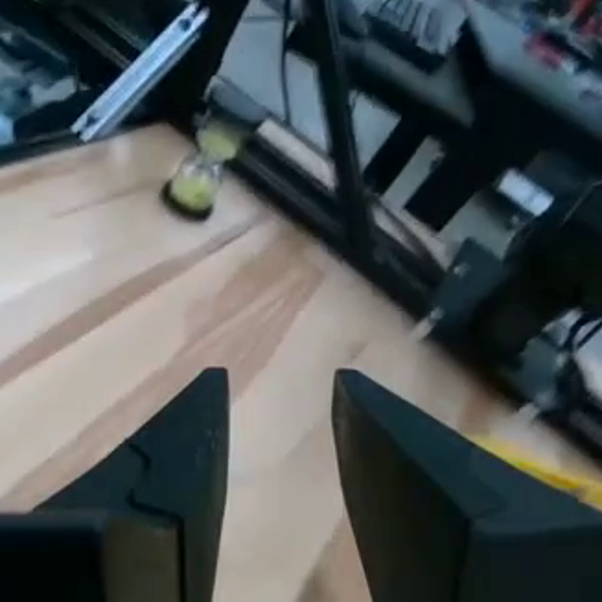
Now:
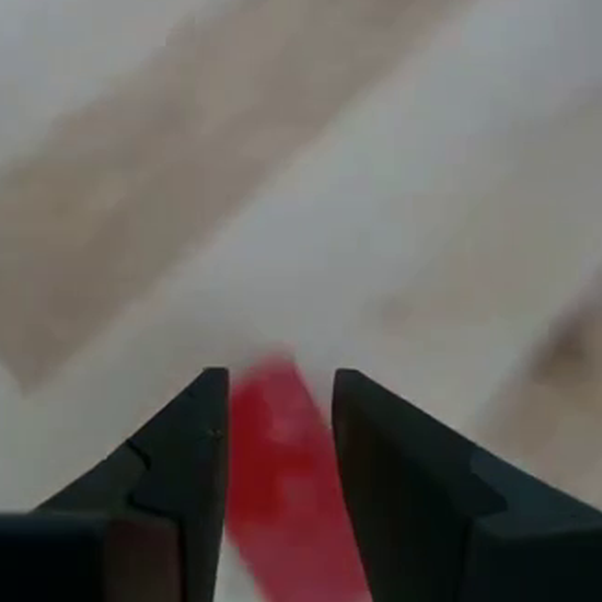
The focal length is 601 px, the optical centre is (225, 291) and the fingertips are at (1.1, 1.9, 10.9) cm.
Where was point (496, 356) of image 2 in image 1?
[276, 595]
